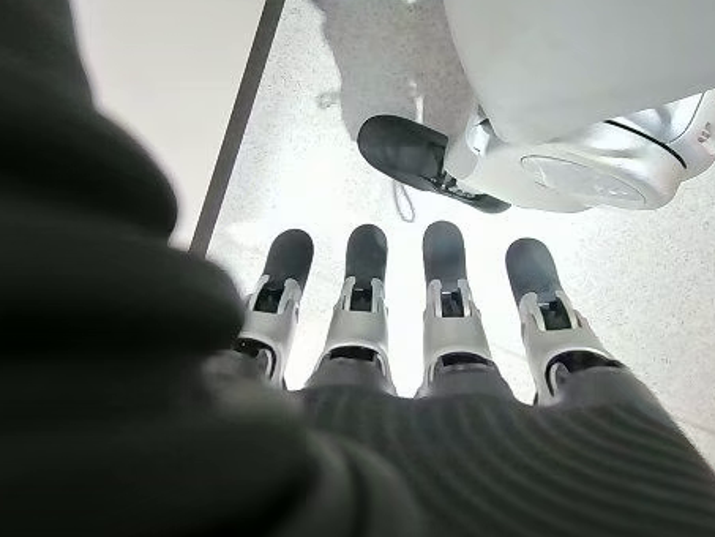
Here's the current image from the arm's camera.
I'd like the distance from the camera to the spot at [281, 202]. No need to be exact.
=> I'd say 560 mm.
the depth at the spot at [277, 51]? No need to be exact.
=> The depth is 526 mm.
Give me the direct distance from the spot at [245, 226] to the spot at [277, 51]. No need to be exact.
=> Just about 207 mm.
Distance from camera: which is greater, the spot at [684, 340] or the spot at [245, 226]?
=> The spot at [245, 226] is the more distant one.
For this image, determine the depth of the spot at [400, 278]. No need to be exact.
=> Looks like 546 mm.
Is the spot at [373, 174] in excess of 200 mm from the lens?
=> Yes
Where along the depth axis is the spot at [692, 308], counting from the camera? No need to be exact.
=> Its depth is about 472 mm.
